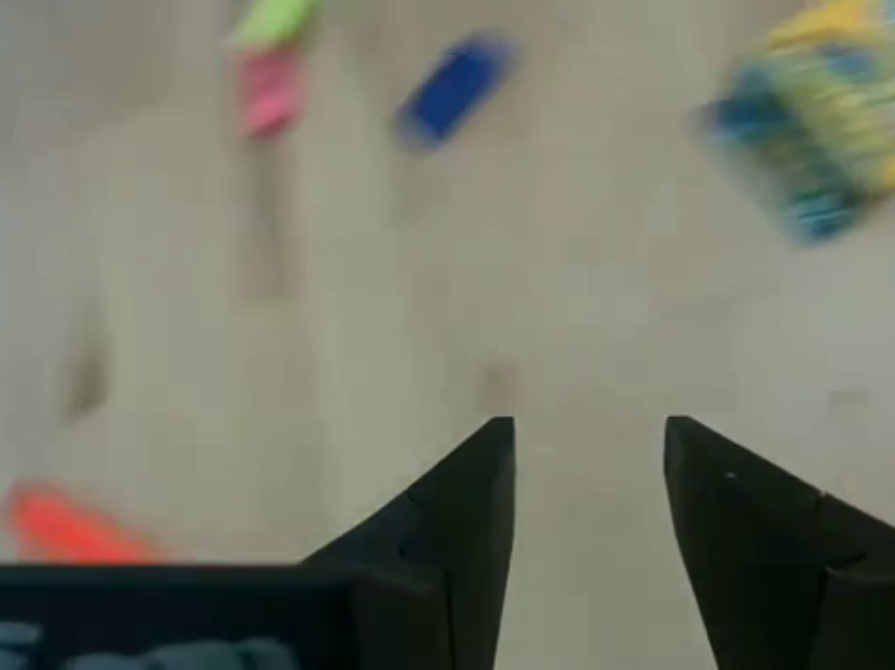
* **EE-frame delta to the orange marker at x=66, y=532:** 202mm to the left / 108mm down / 107mm forward.
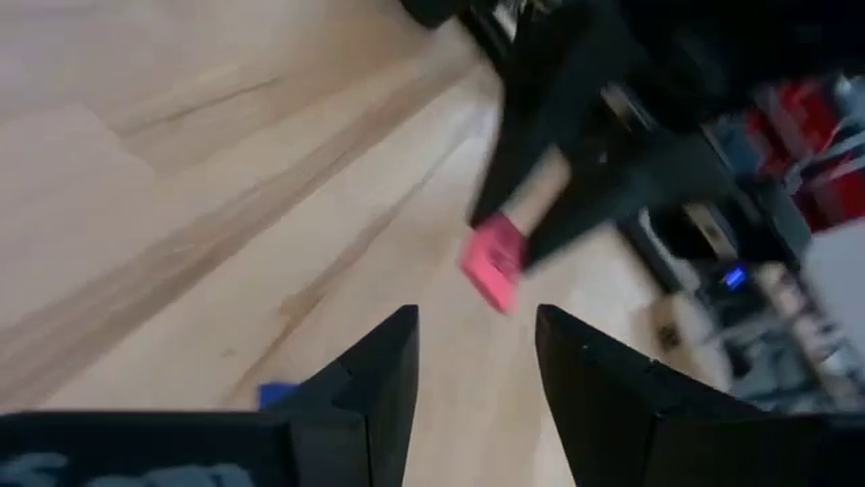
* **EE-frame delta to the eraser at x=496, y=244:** 9mm to the right / 7mm up / 34mm forward.
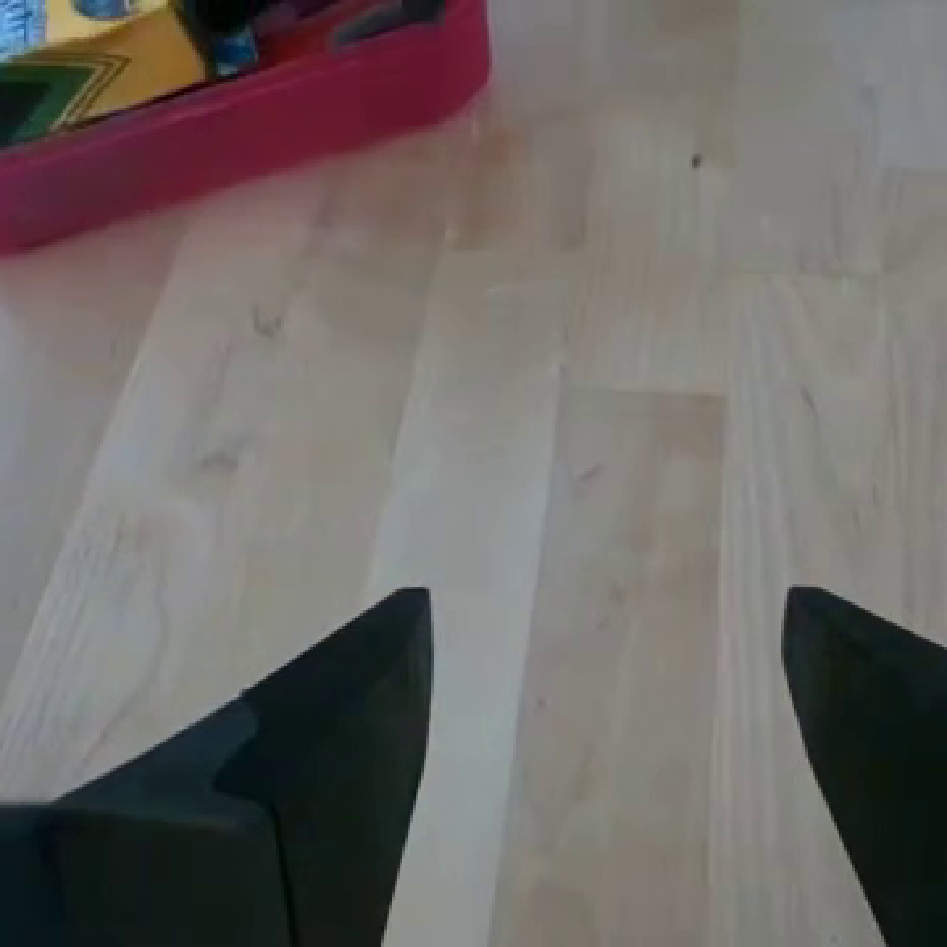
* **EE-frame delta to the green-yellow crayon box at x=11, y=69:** 184mm to the left / 88mm up / 212mm forward.
